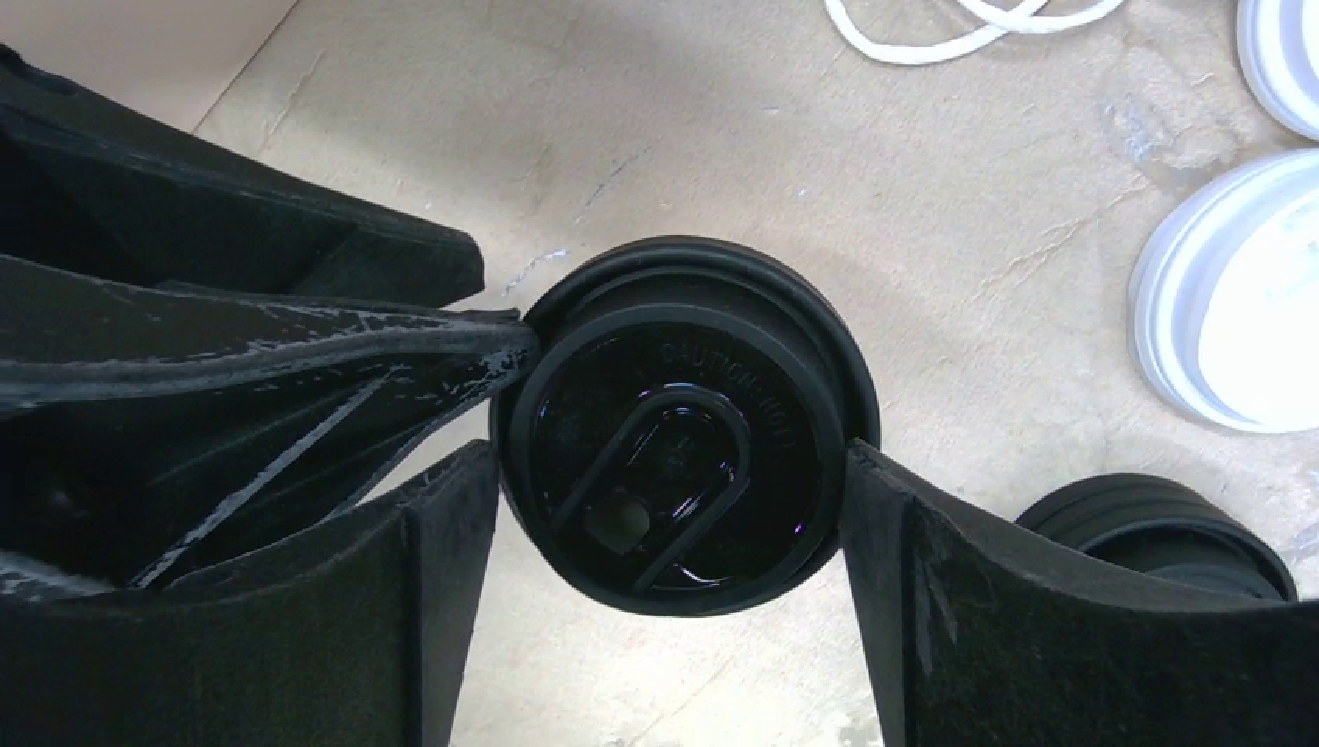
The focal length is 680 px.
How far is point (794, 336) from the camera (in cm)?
13.8
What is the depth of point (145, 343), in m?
0.080
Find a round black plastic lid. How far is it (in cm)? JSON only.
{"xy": [685, 413], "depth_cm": 13.6}
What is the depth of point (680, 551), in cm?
14.2
